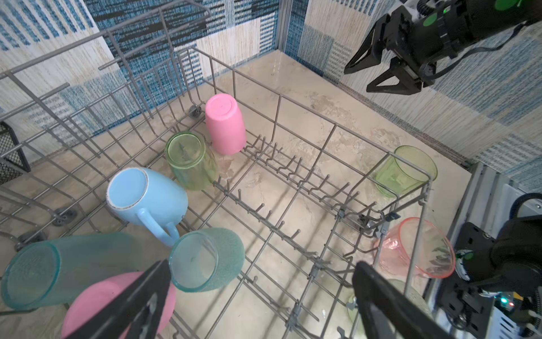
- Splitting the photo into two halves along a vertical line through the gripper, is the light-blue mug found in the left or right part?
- left
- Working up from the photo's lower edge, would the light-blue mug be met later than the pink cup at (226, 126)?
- no
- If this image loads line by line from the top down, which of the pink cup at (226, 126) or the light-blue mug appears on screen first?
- the pink cup
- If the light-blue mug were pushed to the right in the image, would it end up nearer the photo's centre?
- yes
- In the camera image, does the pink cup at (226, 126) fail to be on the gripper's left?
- no
